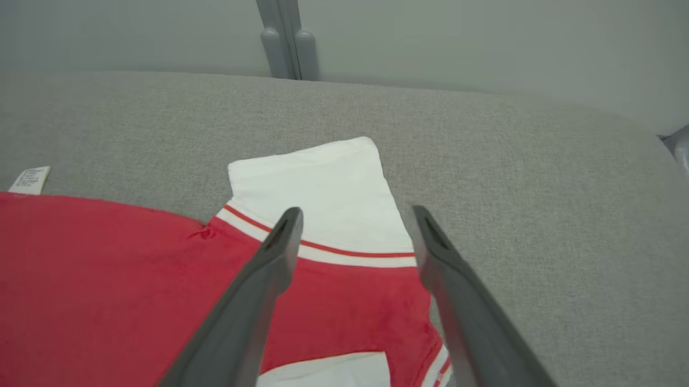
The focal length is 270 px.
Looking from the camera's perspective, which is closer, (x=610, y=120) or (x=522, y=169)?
(x=522, y=169)

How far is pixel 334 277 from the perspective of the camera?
0.656 ft

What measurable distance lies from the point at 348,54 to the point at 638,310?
0.56m

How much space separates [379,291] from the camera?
197 millimetres

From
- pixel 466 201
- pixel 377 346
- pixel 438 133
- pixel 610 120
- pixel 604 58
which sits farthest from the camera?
pixel 604 58

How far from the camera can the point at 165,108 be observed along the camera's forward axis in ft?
0.89

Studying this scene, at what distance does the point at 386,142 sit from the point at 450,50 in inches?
14.77

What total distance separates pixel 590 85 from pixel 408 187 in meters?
0.60

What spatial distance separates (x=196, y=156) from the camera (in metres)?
0.24

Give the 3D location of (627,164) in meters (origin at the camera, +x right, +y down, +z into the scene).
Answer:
(0.304, -0.030, 0.272)

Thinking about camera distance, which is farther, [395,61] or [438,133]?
[395,61]

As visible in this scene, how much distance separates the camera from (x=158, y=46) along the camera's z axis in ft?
1.85

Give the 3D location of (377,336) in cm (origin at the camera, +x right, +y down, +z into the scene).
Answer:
(2.3, 10.0, 18.4)

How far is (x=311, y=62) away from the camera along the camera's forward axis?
574 millimetres

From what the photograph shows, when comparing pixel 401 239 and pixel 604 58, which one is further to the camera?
pixel 604 58

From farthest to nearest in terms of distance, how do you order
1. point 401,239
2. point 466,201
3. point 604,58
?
point 604,58
point 466,201
point 401,239

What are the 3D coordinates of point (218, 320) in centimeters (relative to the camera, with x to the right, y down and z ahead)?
(-2.9, 3.0, 6.1)

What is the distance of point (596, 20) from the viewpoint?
0.42m

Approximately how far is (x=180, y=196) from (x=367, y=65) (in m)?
0.48

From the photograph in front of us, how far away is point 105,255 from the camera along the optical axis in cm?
19.8

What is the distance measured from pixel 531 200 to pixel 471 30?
38.3 cm

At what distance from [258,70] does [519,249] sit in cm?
61.3

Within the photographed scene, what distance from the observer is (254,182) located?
0.757 ft
